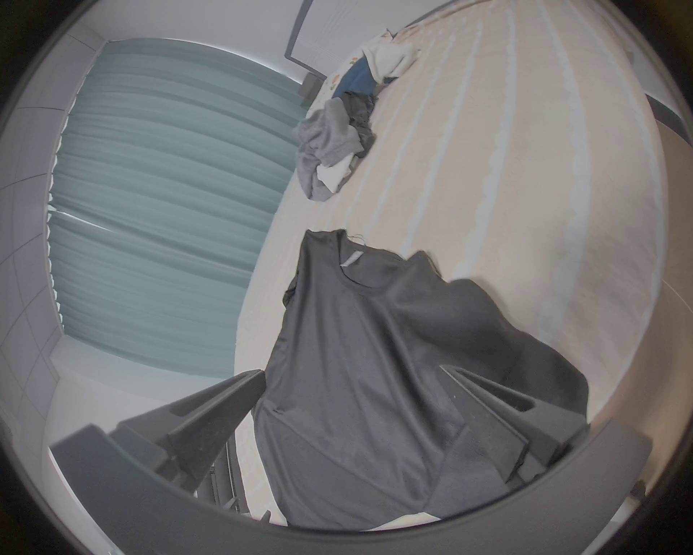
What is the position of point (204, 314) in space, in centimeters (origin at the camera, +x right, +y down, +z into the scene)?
(-148.3, 39.1, 166.6)

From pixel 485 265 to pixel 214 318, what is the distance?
2.26 meters

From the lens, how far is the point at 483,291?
11.6 cm

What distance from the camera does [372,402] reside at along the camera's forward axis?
0.571 ft

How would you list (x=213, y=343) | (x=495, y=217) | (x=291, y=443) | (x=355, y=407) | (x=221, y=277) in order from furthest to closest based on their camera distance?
(x=213, y=343) → (x=221, y=277) → (x=291, y=443) → (x=355, y=407) → (x=495, y=217)

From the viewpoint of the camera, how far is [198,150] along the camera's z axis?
1.04m

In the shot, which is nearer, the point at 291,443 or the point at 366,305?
the point at 366,305

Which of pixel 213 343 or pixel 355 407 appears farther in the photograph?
pixel 213 343

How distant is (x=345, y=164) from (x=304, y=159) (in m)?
0.14

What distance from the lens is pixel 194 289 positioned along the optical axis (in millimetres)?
1513

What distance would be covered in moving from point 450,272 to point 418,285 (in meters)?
0.03

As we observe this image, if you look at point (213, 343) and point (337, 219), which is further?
point (213, 343)

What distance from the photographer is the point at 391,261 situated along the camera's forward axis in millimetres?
207

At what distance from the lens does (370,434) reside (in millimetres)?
160

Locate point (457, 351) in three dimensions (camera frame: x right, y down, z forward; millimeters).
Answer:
(83, 55, 122)

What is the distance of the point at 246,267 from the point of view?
1669mm

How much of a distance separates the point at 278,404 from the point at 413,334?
0.36 meters

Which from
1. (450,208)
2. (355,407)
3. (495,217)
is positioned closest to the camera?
(495,217)

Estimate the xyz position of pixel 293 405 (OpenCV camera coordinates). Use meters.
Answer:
(-0.098, 0.240, 0.303)

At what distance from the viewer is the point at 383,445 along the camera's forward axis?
14.3cm

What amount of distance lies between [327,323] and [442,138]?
1.003ft

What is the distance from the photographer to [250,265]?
65.92 inches

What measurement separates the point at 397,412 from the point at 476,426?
0.367 ft
